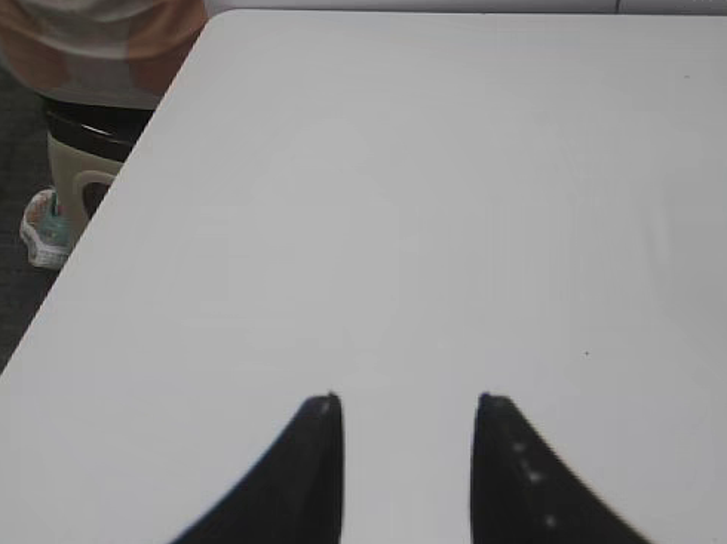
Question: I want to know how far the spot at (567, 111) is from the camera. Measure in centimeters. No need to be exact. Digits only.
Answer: 57

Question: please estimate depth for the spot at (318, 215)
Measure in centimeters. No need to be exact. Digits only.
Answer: 50

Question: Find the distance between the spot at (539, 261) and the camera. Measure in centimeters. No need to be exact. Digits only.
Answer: 46

